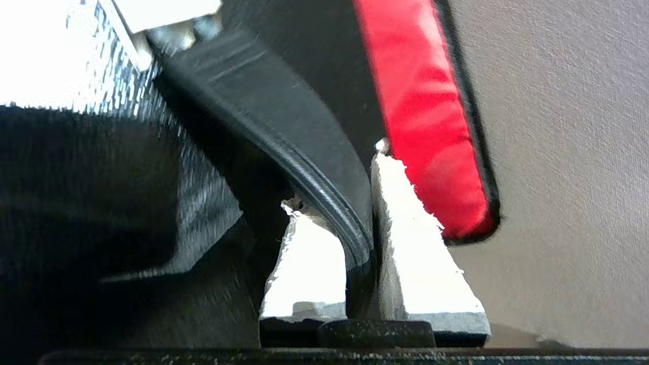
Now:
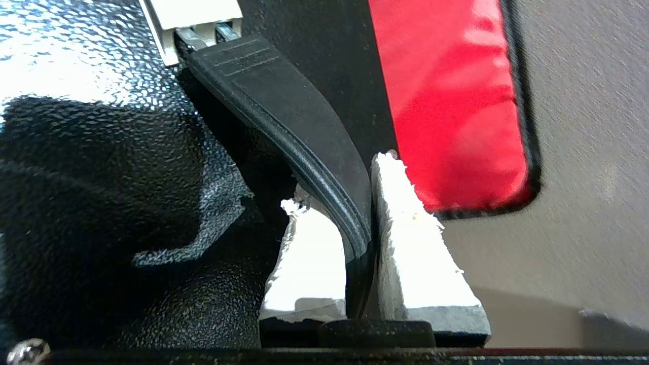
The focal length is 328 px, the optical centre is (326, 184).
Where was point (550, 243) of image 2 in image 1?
[513, 269]
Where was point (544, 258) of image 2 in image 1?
[508, 283]
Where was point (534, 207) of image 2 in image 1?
[495, 237]
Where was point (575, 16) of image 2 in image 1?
[518, 70]
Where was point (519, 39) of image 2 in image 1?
[470, 88]
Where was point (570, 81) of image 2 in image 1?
[518, 126]
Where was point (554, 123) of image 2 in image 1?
[508, 162]
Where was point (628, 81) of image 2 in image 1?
[567, 129]
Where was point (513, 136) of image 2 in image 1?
[472, 172]
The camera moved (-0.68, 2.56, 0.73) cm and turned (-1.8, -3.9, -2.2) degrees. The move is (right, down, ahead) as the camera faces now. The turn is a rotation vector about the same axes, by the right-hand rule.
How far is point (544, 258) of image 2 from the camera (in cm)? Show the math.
Match in image 1: (508, 283)
Lens distortion: small
With the camera's turn undone = (508, 283) rotated by (1.8, 3.9, 2.2) degrees = (533, 283)
Disparity in y = 283 - 258 = 25 px
Pixels from centre = 283 - 184 = 99 px
Depth = (focal length * move down - pixels from centre * move ahead) / disparity = (328 * 2.56 - 99 * 0.73) / 25 = (839.68 - 72.27) / 25 = 767.41 / 25 = 30.7 cm
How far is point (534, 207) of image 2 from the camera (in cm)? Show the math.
Match in image 1: (495, 237)
Lens distortion: small
With the camera's turn undone = (495, 237) rotated by (1.8, 3.9, 2.2) degrees = (521, 235)
Disparity in y = 235 - 207 = 28 px
Pixels from centre = 235 - 184 = 51 px
Depth = (focal length * move down - pixels from centre * move ahead) / disparity = (328 * 2.56 - 51 * 0.73) / 28 = (839.68 - 37.23) / 28 = 802.45 / 28 = 28.7 cm
